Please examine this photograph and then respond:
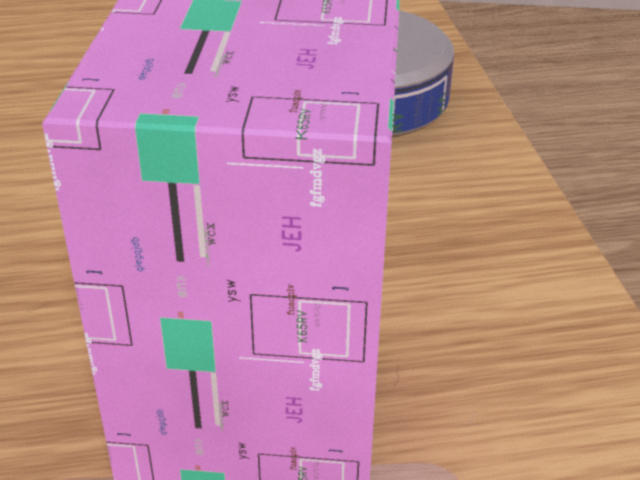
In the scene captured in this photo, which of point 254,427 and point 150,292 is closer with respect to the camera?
point 150,292

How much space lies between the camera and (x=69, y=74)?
0.52 m

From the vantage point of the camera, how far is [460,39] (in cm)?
55.6

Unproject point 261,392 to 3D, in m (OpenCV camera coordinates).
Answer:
(-0.013, 0.035, 0.218)

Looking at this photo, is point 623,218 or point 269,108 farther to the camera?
point 623,218

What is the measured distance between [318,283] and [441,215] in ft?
0.76

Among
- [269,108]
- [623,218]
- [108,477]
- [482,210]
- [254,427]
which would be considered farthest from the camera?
[623,218]

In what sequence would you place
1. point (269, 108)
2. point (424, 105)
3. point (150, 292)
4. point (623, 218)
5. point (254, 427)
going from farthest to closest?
1. point (623, 218)
2. point (424, 105)
3. point (254, 427)
4. point (150, 292)
5. point (269, 108)

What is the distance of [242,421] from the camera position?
0.23 m

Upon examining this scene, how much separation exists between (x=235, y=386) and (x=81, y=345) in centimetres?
15.4

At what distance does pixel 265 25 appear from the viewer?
8.23 inches

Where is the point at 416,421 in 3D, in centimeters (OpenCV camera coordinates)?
(3.3, 6.3, 32.7)

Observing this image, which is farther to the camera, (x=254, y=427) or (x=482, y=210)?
(x=482, y=210)

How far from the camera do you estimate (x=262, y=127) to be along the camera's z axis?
175mm

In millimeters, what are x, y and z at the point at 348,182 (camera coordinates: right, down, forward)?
(5, -11, 179)

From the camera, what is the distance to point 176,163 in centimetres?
18.0

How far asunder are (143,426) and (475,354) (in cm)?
15.9

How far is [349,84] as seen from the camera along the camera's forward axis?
188mm

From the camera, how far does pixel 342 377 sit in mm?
212

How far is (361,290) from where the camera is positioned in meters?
0.20

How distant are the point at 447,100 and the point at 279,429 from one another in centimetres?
29.2

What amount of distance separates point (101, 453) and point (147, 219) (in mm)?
151

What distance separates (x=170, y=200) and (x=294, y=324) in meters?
0.04
